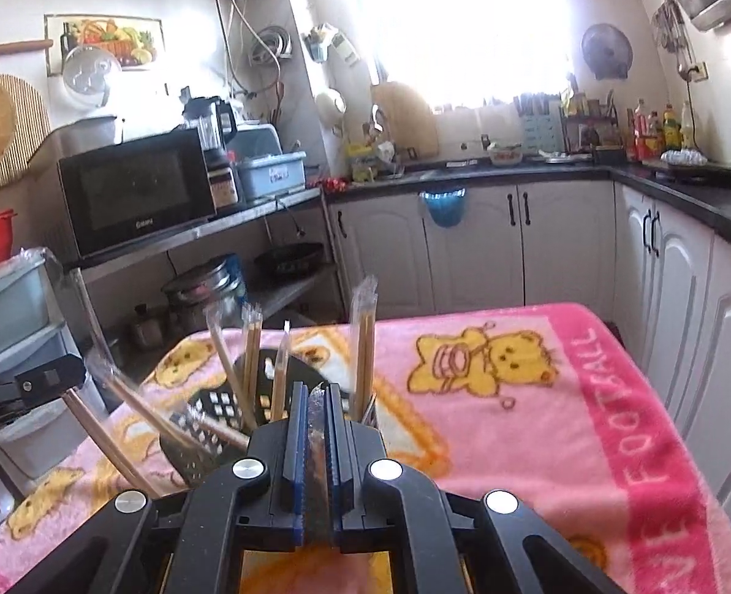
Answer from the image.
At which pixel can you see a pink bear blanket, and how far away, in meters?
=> (x=533, y=421), 0.37m
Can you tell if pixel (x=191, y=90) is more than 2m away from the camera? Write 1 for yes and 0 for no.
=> 0
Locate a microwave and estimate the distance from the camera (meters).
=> (x=135, y=200), 0.78m
